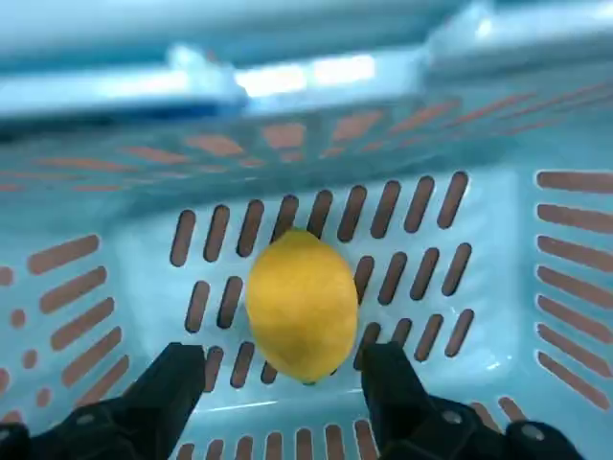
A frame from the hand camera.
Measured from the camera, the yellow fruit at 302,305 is 19.0 cm away.
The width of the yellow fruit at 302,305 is 7.4 cm.
